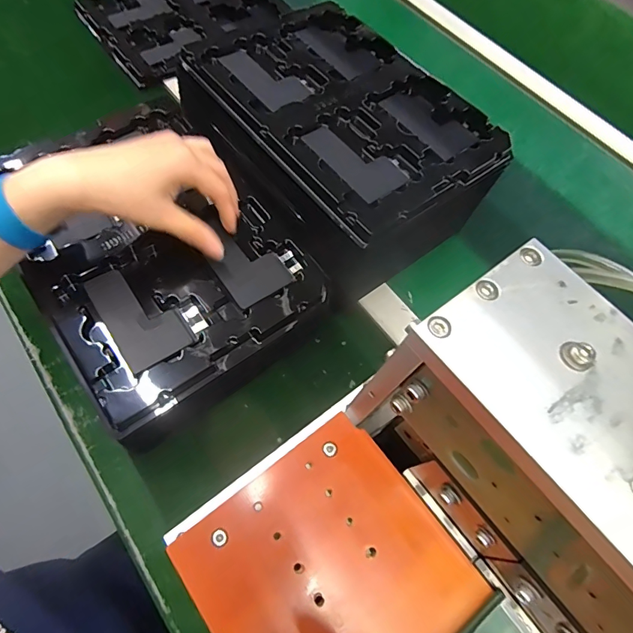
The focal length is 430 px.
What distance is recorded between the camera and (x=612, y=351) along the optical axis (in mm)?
183

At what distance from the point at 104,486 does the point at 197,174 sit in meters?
0.271

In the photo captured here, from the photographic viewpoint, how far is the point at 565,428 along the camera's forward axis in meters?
0.167

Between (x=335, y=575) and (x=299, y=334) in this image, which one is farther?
(x=299, y=334)

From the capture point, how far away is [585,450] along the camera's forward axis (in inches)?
6.45

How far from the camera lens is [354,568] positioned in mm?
257

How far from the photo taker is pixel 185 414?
38.7 cm

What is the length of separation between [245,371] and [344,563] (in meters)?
0.200

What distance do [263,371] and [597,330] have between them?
0.948 feet

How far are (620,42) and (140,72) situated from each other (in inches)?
30.06

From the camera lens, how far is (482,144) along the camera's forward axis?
1.382 ft

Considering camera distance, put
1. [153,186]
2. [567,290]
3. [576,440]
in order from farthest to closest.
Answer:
[153,186]
[567,290]
[576,440]

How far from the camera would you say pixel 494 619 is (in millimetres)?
248

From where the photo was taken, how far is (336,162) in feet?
1.250

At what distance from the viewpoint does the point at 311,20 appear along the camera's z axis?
48.5 centimetres

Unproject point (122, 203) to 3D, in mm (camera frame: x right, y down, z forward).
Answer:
(-140, -82, 296)

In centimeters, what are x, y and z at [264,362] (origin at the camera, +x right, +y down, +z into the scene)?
(-5.2, 4.5, 42.0)

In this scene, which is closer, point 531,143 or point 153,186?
point 153,186

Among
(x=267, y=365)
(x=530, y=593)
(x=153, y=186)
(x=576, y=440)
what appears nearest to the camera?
(x=576, y=440)

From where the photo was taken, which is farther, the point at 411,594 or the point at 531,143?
the point at 531,143

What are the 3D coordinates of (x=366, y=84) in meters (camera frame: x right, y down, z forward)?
(0.049, -0.236, 0.437)

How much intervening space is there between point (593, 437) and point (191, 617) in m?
0.316

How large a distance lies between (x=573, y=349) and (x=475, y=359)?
39mm
